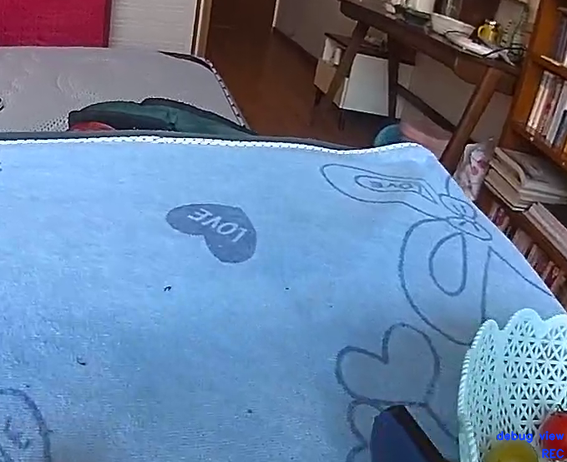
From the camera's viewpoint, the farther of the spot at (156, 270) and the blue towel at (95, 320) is the spot at (156, 270).
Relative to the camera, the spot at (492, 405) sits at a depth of 25.6 cm.
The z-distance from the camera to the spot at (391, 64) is 279.2 cm.
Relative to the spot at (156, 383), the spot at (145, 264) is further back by 7.6 cm.
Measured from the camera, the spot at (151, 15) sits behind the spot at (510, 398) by 276.5 cm.
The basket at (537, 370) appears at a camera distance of 27.9 cm.
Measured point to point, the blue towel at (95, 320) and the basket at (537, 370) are 26.6 cm apart.
